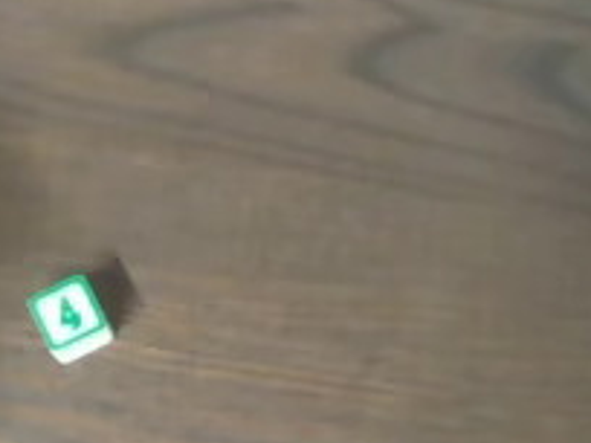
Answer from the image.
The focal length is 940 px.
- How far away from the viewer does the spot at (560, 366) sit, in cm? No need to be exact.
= 48
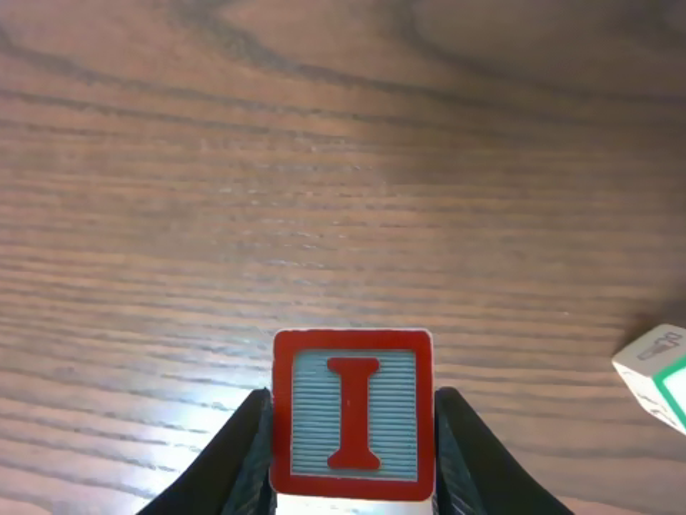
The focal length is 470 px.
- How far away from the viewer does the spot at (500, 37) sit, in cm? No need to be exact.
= 20
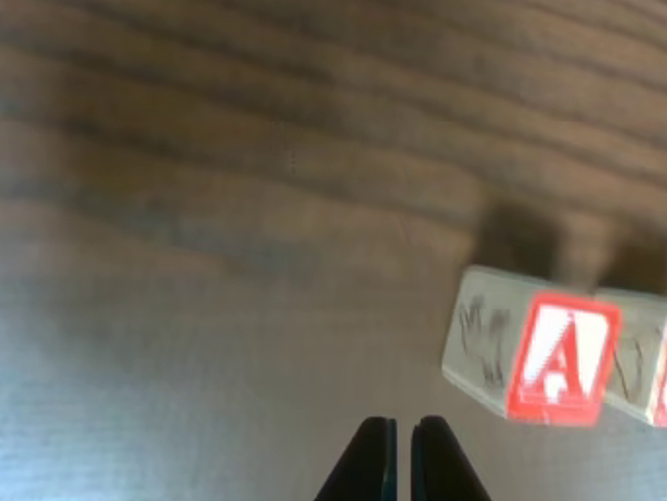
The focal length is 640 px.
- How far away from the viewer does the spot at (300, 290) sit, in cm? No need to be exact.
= 16
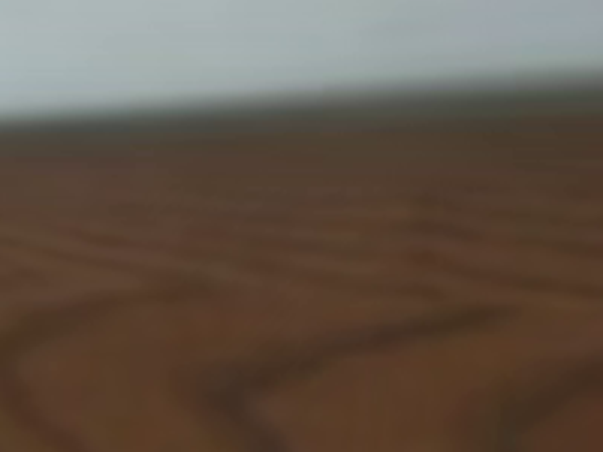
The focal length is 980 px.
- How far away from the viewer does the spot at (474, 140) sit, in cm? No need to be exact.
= 34
